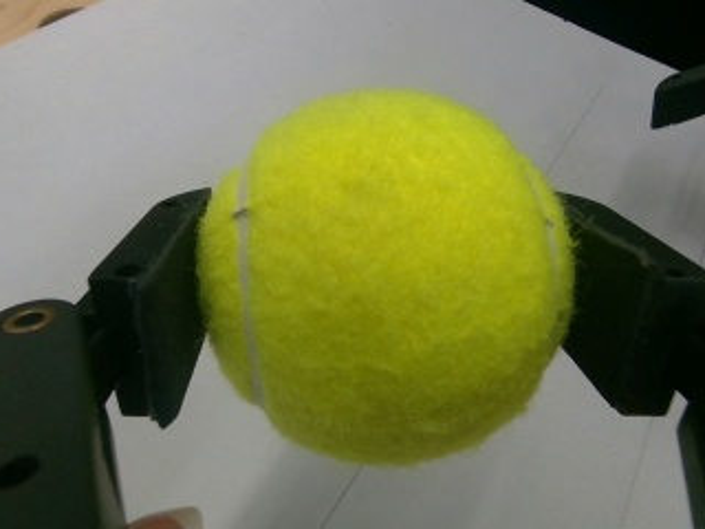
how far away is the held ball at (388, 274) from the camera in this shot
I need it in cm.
5.5 cm
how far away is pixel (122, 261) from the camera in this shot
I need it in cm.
7.7 cm
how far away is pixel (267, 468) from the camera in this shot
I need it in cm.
17.4 cm
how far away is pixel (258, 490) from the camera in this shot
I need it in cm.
16.9 cm
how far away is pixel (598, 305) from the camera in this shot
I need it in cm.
8.8 cm
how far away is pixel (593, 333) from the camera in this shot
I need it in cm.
9.0 cm
